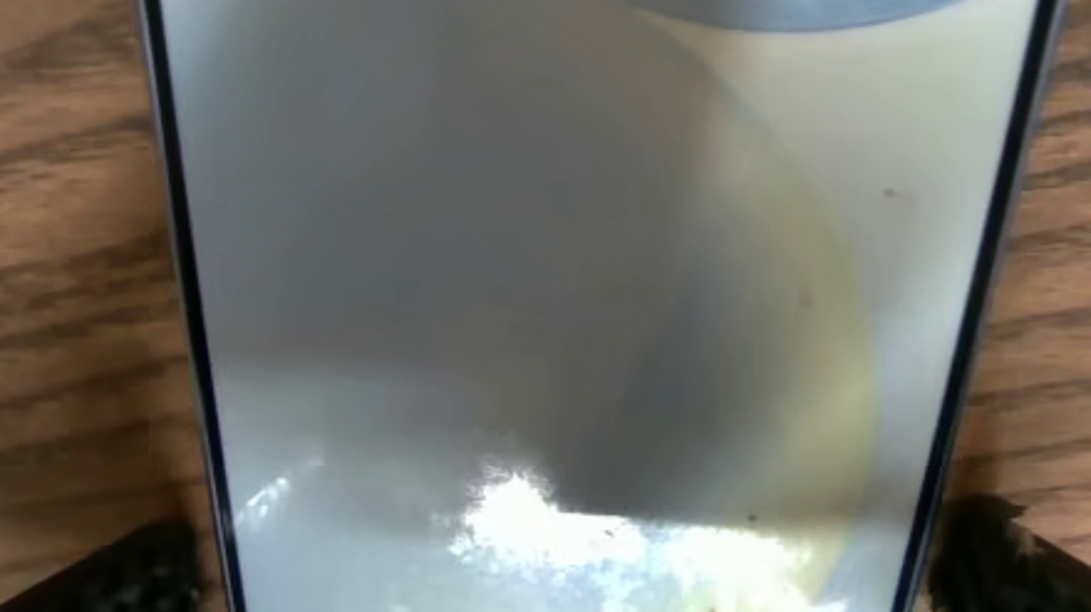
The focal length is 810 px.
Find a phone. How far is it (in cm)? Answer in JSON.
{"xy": [598, 80], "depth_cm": 6.8}
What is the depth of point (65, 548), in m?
0.096
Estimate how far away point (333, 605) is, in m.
0.089
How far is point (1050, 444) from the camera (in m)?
0.090
